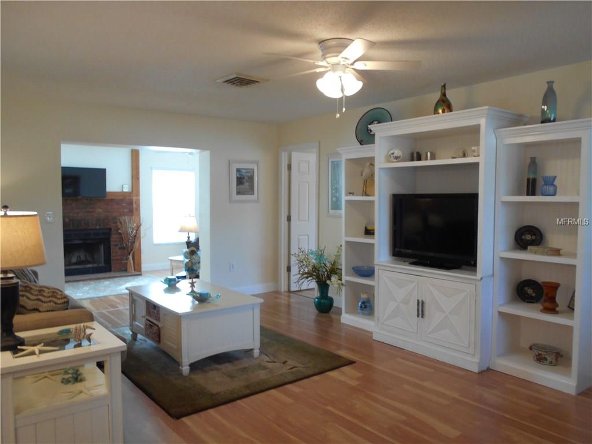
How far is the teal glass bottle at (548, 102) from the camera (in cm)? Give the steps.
Edge pixels: (550, 80), (548, 123)
Actual size: about 32.1 cm
Apparent size = sqrt((550 - 548)^2 + (123 - 80)^2) = 43 px
Focal length: about 440 px
Depth = focal length * actual size / apparent size = 440 * 32.1 / 43 = 328.5 cm
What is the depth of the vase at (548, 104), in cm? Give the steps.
Edge pixels: (550, 80), (548, 122)
Actual size: about 31.9 cm
Apparent size = sqrt((550 - 548)^2 + (122 - 80)^2) = 42 px
Depth = focal length * actual size / apparent size = 440 * 31.9 / 42 = 334.2 cm
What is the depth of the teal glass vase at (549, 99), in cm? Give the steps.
Edge pixels: (550, 80), (548, 122)
Actual size: about 32.0 cm
Apparent size = sqrt((550 - 548)^2 + (122 - 80)^2) = 42 px
Depth = focal length * actual size / apparent size = 440 * 32.0 / 42 = 335.2 cm
